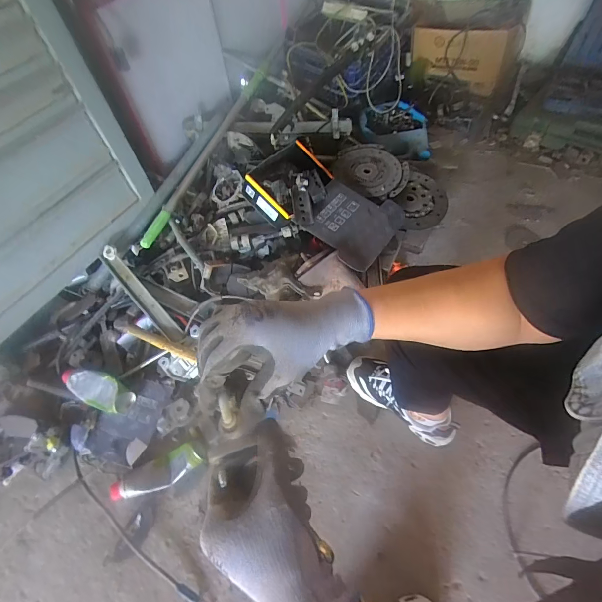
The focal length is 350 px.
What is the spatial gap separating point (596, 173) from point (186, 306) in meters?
1.340

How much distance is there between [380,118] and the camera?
1.287m

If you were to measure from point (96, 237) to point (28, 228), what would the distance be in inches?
6.17

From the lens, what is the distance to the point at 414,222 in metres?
1.014

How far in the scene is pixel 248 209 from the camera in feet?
3.369

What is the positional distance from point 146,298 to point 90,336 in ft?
0.618

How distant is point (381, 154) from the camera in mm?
1070

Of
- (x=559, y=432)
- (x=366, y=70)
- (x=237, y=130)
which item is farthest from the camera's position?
(x=366, y=70)

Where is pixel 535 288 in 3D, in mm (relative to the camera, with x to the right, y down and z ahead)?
(236, -12, 353)

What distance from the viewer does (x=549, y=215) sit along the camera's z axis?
1.102m

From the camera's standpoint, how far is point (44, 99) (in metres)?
0.749

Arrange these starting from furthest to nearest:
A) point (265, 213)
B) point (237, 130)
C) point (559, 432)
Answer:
point (237, 130) → point (265, 213) → point (559, 432)

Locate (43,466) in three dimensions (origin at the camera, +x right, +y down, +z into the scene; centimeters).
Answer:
(-60.2, 38.6, 82.2)

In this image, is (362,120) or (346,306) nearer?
(346,306)

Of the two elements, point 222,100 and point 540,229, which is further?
point 222,100

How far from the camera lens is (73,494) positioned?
0.795 m

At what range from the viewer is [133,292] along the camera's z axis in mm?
927

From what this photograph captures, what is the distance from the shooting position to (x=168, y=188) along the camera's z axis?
40.89 inches

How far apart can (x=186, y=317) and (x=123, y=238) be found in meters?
0.330

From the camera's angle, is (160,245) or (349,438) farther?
(160,245)

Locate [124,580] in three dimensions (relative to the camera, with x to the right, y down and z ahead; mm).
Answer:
(-353, 560, 705)

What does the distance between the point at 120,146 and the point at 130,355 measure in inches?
21.72

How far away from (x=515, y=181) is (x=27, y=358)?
160.3cm
